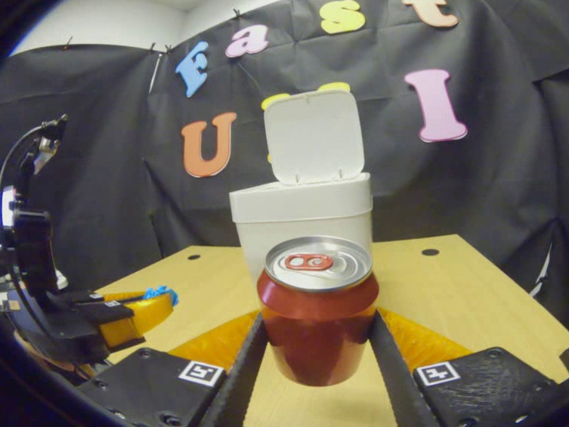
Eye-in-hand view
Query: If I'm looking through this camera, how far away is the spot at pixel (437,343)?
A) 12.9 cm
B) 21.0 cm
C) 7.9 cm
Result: C
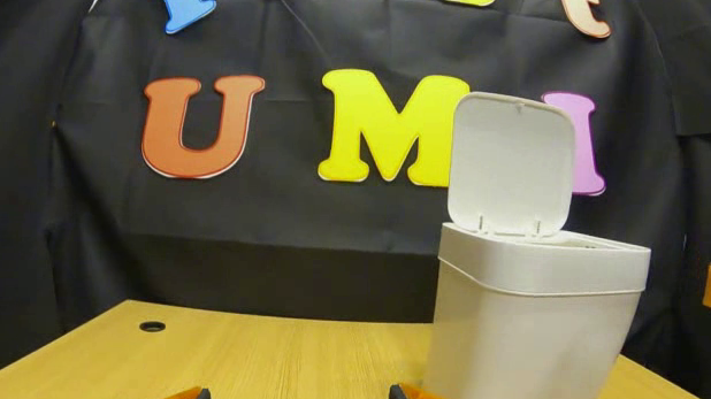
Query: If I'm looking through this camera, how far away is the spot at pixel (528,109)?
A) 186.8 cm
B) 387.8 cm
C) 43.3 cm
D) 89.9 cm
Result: C
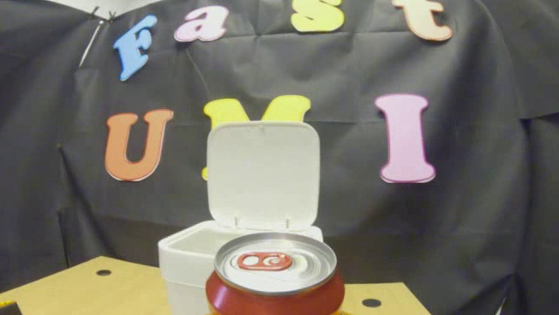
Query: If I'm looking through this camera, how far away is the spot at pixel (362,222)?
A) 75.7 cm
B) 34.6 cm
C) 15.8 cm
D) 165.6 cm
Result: A
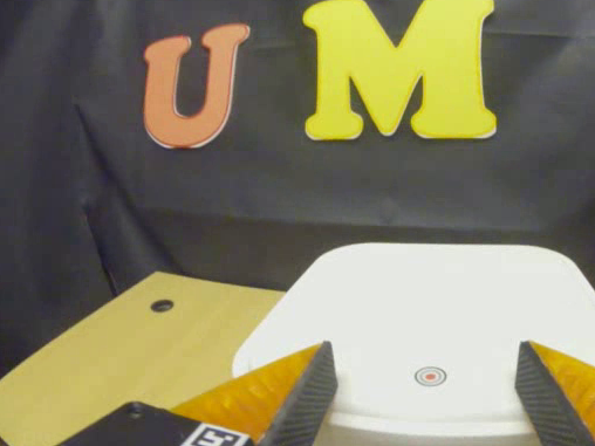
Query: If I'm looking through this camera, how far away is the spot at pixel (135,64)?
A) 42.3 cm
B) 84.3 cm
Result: B
